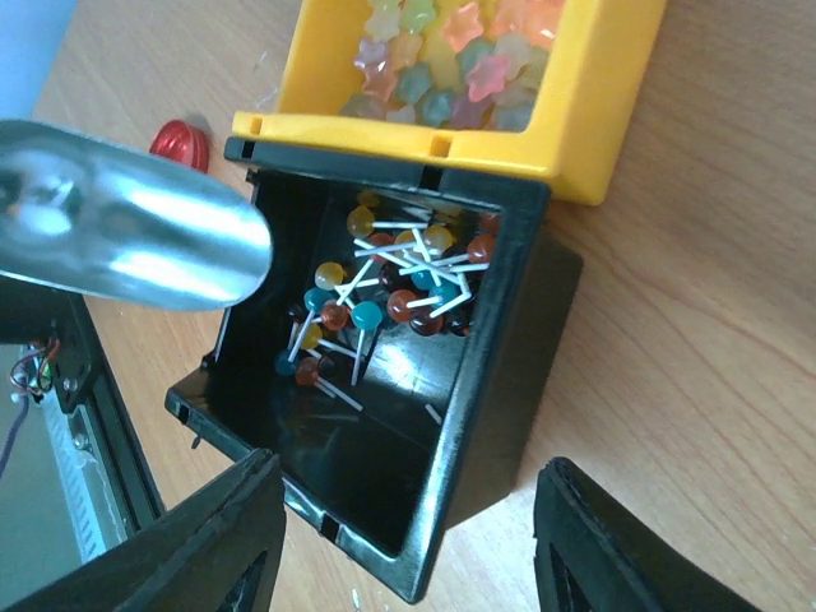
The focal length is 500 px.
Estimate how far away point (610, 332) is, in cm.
18.8
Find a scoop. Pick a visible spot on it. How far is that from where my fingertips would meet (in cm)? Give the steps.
Where the fingertips would meet: pixel (414, 482), depth: about 9.5 cm
Scoop: pixel (103, 219), depth: about 19.2 cm
Forward = object depth - fingertip depth = 19.2 - 9.5 = 9.7 cm
Right of the fingertips: about -12.0 cm
Down from the fingertips: about -6.7 cm
Total distance = sqrt(forward^2 + right^2 + down^2) = sqrt(9.7^2 + (-12.0)^2 + (-6.7)^2) = 16.8 cm
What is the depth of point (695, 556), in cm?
16.5
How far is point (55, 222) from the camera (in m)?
0.187
